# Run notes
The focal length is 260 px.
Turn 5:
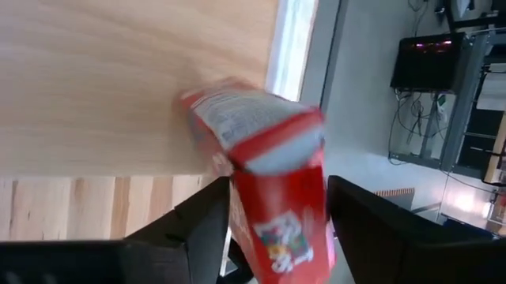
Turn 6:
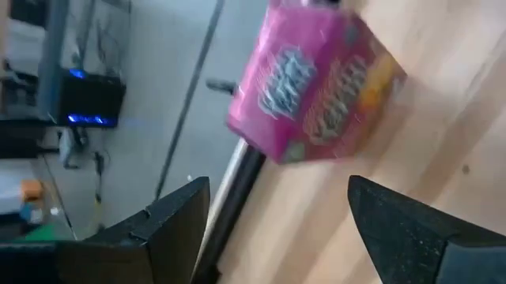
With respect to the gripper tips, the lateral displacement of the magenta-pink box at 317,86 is 0.016 m to the right.
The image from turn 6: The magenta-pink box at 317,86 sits 0.114 m from the camera.
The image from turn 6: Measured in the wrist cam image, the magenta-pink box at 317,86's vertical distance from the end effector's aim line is 0.039 m up.
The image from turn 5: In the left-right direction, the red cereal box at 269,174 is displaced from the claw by 0.006 m to the left.
